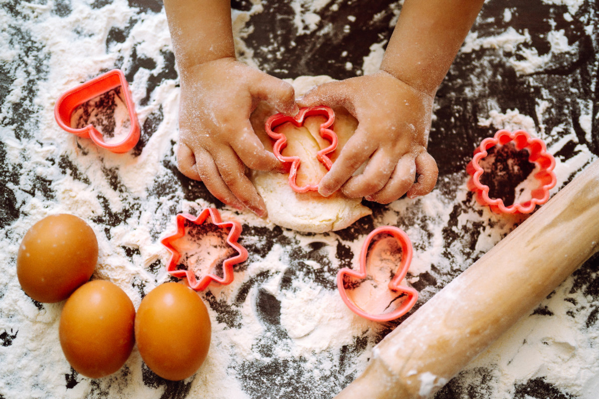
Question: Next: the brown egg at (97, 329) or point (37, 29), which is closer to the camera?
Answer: The brown egg at (97, 329).

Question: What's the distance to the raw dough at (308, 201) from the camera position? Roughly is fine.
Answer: 284 millimetres.

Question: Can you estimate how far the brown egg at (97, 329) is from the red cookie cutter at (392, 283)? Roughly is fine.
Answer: 171 millimetres.

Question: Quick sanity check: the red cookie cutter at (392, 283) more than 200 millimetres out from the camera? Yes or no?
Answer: Yes.

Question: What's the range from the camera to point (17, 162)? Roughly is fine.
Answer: 302 millimetres.

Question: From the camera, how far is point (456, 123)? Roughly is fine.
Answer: 308 millimetres.

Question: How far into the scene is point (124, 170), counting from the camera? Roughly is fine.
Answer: 302 millimetres.

